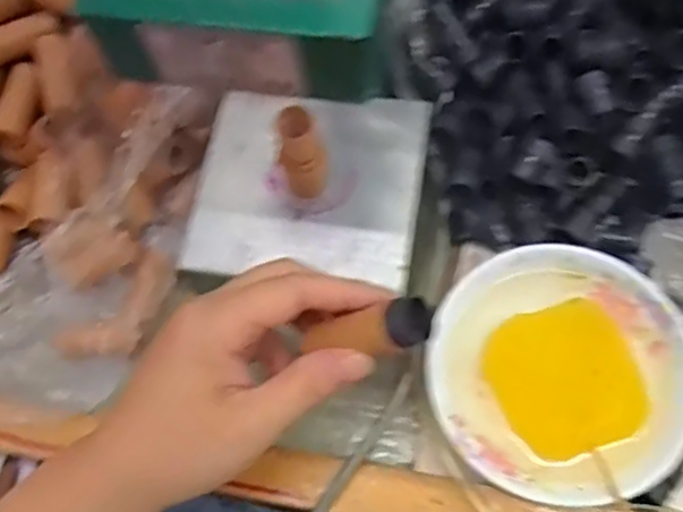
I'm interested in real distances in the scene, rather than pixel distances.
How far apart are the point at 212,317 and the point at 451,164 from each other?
7.37 inches

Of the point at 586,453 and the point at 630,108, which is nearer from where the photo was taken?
the point at 586,453

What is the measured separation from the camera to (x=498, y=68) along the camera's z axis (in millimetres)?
391

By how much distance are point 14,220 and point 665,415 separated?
15.01 inches

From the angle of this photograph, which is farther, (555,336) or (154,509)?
(555,336)

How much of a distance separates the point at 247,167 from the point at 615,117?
20.8 centimetres

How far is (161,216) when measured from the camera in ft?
1.324

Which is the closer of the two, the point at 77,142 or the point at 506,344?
the point at 506,344

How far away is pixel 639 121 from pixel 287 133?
0.204 meters

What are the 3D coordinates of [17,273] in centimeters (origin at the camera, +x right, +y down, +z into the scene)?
(-20.0, 1.1, 41.4)

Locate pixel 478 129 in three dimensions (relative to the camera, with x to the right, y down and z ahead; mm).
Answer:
(78, -72, 384)

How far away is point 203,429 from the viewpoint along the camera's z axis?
266 mm

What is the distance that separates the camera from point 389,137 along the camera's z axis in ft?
1.265

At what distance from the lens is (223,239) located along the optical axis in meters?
0.360

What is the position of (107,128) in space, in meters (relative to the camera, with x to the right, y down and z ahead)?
(-0.143, -0.078, 0.410)

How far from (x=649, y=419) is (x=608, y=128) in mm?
161

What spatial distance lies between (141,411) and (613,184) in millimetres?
295

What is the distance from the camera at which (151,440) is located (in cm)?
26.2

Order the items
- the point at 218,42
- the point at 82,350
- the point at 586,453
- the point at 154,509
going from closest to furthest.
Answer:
the point at 218,42 → the point at 154,509 → the point at 586,453 → the point at 82,350

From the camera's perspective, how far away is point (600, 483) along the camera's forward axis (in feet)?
1.078

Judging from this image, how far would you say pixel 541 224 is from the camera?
40.0 cm

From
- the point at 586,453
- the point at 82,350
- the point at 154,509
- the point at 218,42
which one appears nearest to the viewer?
the point at 218,42

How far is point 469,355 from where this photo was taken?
14.47 inches
